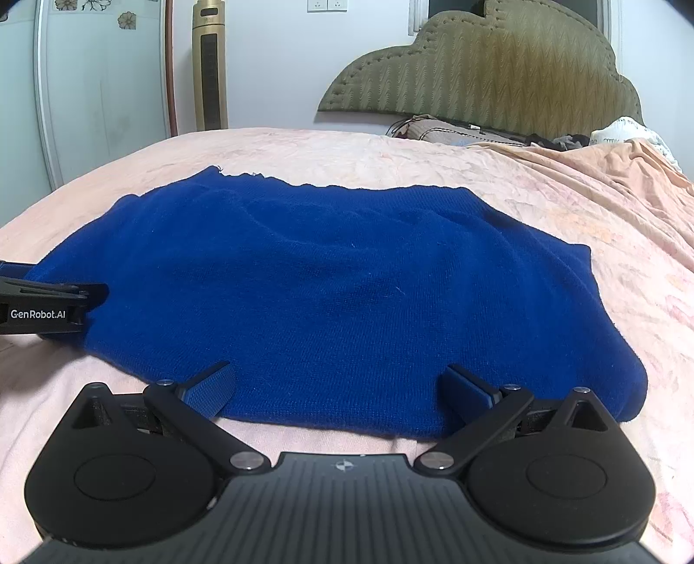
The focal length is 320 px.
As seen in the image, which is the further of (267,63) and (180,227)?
(267,63)

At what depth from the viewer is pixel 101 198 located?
1.101 ft

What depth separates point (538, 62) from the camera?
40.04 inches

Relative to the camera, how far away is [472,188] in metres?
0.371

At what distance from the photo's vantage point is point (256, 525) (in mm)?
39

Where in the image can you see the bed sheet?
(629, 260)

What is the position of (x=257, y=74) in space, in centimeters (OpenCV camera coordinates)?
(-38.6, -97.3, 117.3)

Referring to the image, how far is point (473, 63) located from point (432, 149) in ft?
3.283

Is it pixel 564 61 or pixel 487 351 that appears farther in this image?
pixel 564 61

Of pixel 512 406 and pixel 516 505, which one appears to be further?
pixel 512 406

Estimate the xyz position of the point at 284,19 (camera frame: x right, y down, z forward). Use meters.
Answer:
(-0.260, -1.188, 1.017)

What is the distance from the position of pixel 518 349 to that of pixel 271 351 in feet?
0.401

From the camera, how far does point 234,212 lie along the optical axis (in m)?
0.225

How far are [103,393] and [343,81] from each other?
1443 millimetres

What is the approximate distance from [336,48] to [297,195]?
125.5 cm

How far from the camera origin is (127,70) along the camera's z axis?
0.846 metres

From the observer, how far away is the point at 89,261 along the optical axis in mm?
185

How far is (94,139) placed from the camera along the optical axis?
2.614 feet
